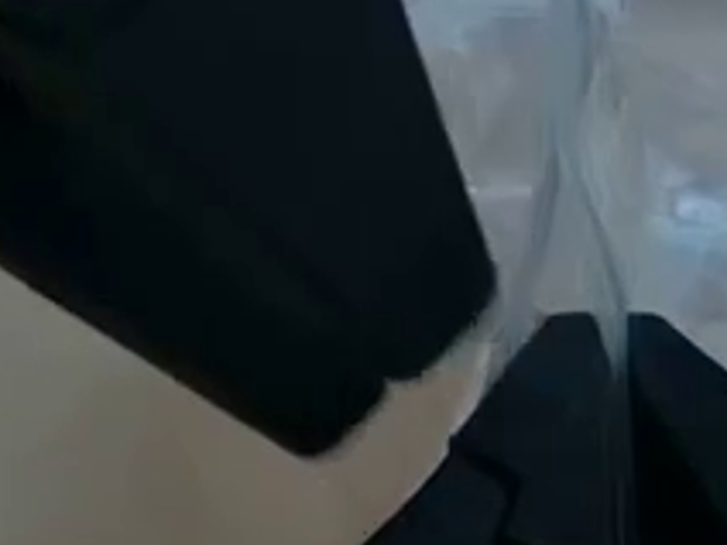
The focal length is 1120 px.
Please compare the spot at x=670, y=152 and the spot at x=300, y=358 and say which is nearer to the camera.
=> The spot at x=300, y=358
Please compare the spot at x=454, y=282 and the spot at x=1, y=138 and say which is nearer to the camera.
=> The spot at x=454, y=282
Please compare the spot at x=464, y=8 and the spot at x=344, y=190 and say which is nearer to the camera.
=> The spot at x=344, y=190
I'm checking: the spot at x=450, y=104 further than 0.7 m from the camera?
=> Nope
